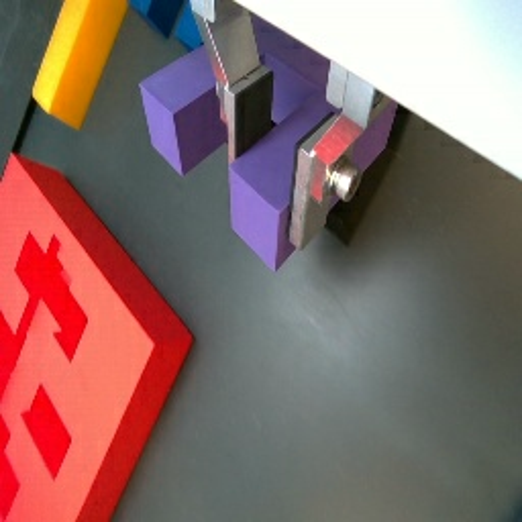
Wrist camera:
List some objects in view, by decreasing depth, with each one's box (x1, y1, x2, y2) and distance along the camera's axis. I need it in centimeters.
- yellow block: [33, 0, 126, 128]; 31.9 cm
- blue block: [175, 2, 204, 51]; 26.6 cm
- red puzzle board: [0, 155, 192, 522]; 25.4 cm

